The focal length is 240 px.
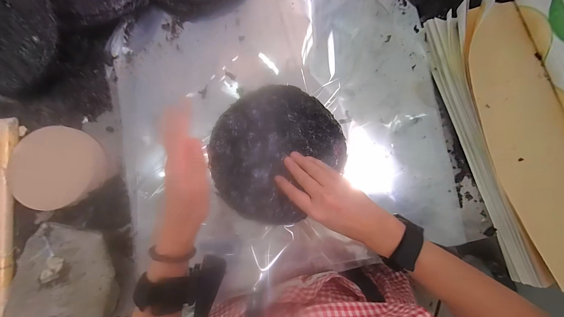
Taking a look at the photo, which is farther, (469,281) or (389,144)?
(389,144)

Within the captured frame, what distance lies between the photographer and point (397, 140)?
1.436ft

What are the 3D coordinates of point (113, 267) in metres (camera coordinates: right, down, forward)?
(-0.265, 0.173, 0.376)

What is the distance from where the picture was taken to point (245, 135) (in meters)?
0.365

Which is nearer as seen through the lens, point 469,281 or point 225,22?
point 469,281

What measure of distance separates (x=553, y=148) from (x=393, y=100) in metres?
0.327

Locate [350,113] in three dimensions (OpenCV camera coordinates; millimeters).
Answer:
(125, -83, 435)

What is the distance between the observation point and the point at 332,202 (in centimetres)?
30.5

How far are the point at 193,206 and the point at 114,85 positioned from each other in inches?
12.90

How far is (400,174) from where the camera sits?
0.427 m

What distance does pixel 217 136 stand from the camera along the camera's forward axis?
361 mm

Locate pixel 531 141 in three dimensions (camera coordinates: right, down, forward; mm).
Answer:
(510, -35, 486)

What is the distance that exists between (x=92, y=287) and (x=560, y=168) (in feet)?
2.769

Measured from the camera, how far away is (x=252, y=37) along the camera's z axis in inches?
17.93

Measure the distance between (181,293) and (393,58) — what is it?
20.31 inches

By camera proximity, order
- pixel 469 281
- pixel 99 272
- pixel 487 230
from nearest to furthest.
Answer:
pixel 469 281 → pixel 99 272 → pixel 487 230

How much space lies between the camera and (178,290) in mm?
271

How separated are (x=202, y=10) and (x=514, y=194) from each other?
758mm

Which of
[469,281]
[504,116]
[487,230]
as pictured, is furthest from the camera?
[504,116]

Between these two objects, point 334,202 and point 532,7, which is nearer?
point 334,202

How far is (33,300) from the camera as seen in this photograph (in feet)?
1.181

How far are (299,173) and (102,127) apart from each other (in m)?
0.372

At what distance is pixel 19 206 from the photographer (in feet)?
1.298
